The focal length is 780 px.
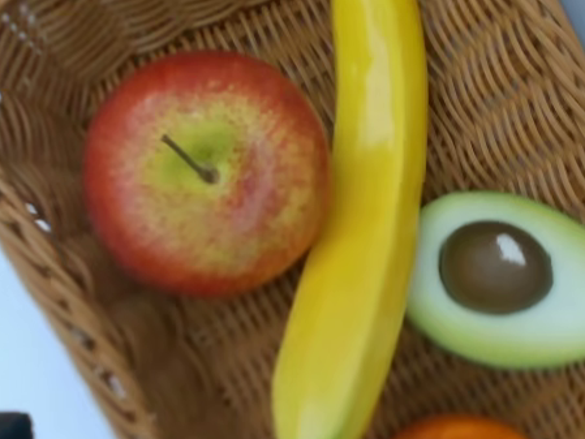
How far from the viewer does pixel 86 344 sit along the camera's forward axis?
0.235 meters

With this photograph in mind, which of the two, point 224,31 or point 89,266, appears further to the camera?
point 224,31

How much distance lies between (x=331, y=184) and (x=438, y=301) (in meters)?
0.061

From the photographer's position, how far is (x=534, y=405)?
308 millimetres

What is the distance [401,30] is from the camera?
26.6 cm

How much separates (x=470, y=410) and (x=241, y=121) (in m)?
0.155

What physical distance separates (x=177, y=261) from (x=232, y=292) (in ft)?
0.070

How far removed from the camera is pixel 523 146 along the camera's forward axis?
286 mm

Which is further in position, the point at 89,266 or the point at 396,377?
the point at 396,377

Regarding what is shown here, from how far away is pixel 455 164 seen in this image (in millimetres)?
308

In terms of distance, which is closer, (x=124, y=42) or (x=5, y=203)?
(x=5, y=203)

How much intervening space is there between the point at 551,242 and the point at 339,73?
92 mm

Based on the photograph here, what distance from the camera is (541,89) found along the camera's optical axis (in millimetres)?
273

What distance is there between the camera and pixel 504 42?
10.98 inches

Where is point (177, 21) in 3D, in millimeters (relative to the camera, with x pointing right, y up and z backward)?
(-41, 71, -288)

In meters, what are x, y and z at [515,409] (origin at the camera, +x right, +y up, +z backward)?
(0.088, -0.075, -0.307)

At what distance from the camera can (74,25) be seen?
0.856 ft

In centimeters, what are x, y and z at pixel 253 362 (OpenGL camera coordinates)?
(-1.5, -5.4, -29.4)

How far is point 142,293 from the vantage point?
0.888ft

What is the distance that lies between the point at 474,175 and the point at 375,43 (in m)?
0.073

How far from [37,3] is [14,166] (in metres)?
0.050
